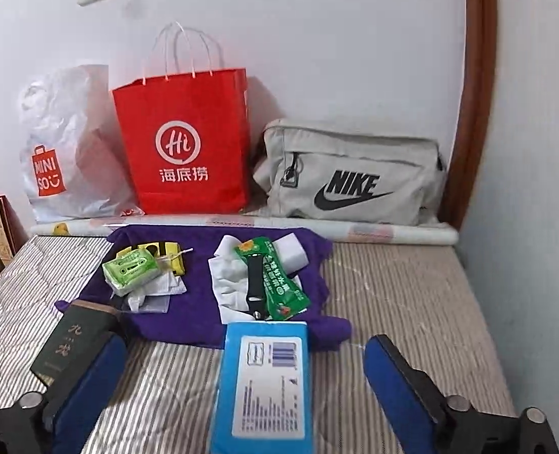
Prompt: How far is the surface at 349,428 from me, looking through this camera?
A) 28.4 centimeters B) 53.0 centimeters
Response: A

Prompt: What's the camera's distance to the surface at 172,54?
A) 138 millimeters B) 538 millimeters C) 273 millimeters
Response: B

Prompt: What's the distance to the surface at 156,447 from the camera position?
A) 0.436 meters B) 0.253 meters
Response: B

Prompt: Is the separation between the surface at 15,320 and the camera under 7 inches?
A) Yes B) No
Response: B

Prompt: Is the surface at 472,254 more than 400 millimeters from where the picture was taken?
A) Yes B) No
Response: A

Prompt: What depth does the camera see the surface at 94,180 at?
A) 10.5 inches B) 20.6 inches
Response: B

